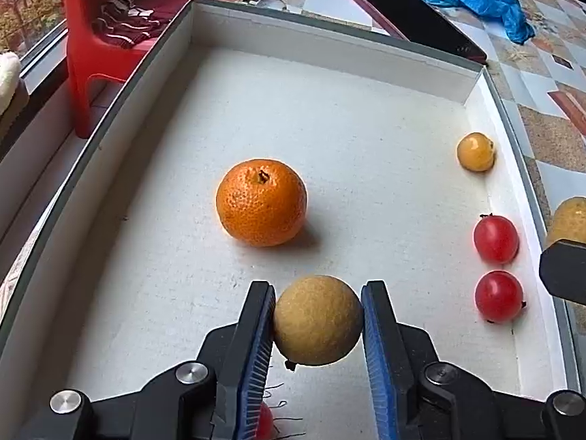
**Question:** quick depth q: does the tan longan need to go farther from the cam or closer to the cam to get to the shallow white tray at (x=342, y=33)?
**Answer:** farther

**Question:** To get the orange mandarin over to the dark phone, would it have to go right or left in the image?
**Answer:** right

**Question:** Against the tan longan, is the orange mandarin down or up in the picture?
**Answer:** up

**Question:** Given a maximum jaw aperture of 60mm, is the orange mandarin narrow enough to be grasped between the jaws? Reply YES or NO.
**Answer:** YES

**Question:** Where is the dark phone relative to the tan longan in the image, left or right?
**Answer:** right

